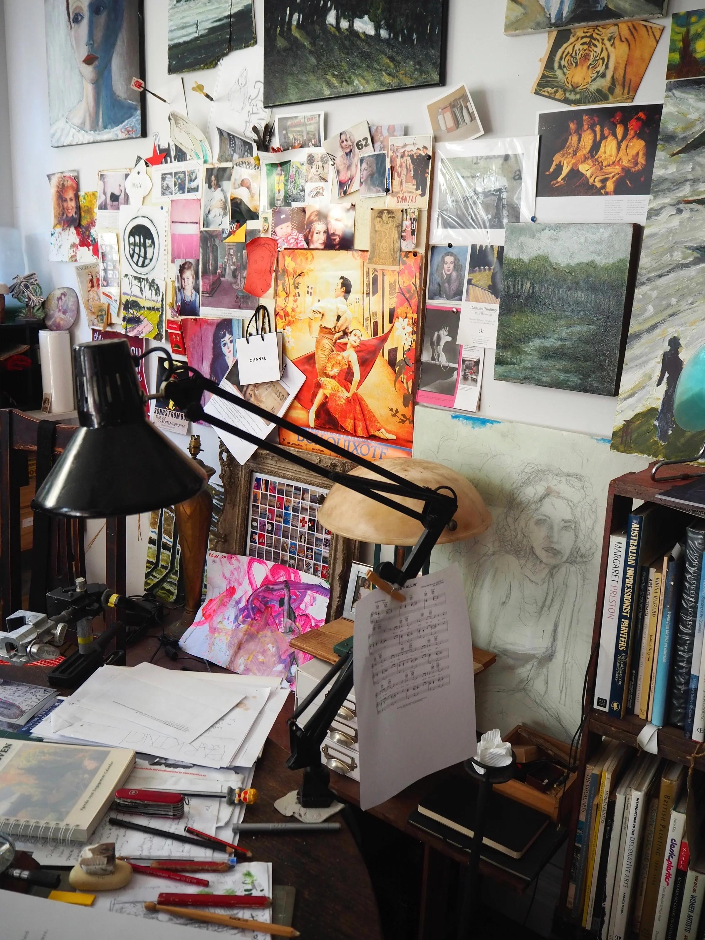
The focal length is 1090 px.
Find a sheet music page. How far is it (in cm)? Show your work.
Position in the image: (414, 683)
Edges: (397, 792), (427, 574)
Apparent size = sqrt((427 - 397)^2 + (792 - 574)^2) = 220 px
True size: about 25.1 cm
Depth = focal length * true size / apparent size = 1090 * 25.1 / 220 = 124.4 cm
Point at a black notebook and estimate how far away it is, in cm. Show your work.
Position in the image: (498, 820)
Edges: (425, 796), (539, 835)
Apparent size = sqrt((539 - 425)^2 + (835 - 796)^2) = 120 px
True size: about 17.3 cm
Depth = focal length * true size / apparent size = 1090 * 17.3 / 120 = 157.1 cm
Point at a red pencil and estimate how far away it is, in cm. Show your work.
Position in the image: (213, 900)
Edges: (157, 899), (271, 901)
Apparent size = sqrt((271 - 157)^2 + (901 - 899)^2) = 114 px
True size: about 12.6 cm
Depth = focal length * true size / apparent size = 1090 * 12.6 / 114 = 120.5 cm
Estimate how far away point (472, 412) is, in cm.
181.9
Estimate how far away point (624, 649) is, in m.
1.445
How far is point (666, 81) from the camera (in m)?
1.508
